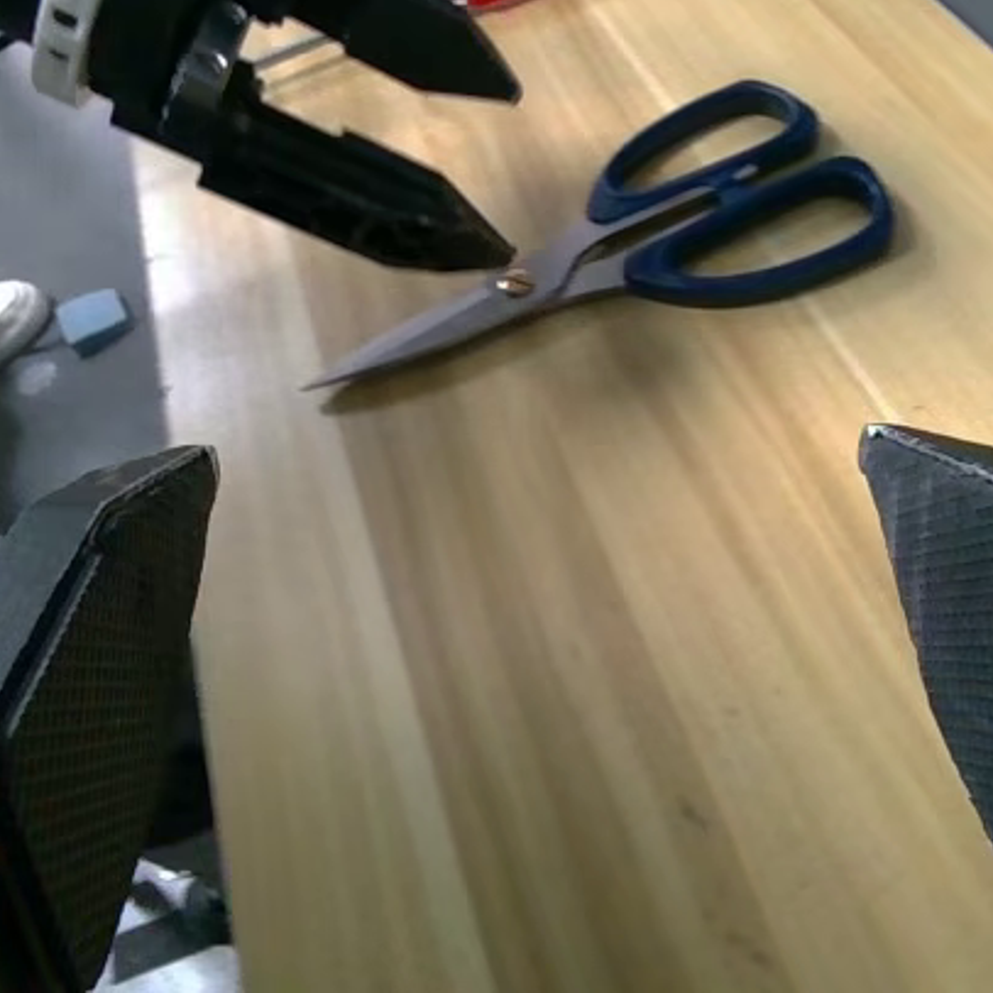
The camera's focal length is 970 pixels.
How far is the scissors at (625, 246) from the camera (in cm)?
28.4
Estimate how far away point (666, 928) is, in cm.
19.2
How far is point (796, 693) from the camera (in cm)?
21.0
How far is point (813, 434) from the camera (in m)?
0.24
